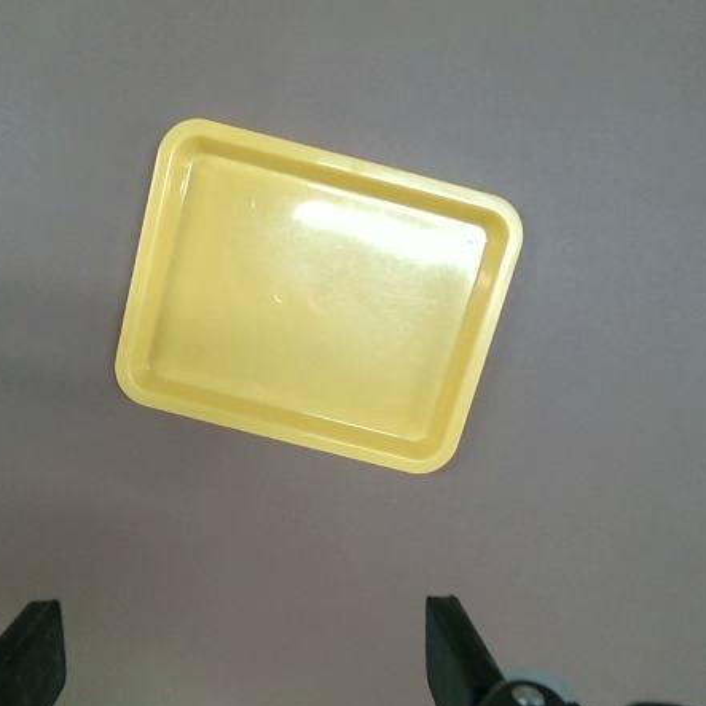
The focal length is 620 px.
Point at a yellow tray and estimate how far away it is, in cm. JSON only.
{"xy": [316, 302], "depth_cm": 58.9}
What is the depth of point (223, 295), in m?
0.592
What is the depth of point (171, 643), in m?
0.668
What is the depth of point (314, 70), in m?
0.547
